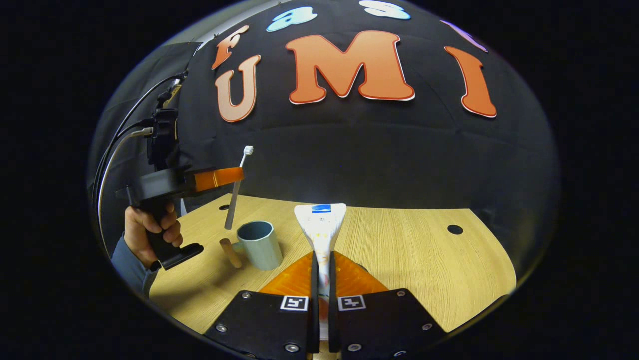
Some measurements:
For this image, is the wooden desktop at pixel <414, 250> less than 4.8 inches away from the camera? Nope
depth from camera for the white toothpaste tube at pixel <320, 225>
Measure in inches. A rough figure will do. 6
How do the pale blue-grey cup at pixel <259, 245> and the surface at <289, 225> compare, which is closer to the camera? pale blue-grey cup at pixel <259, 245>
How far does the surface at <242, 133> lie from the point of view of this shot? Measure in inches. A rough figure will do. 22
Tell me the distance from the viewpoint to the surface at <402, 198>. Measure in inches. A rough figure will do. 18
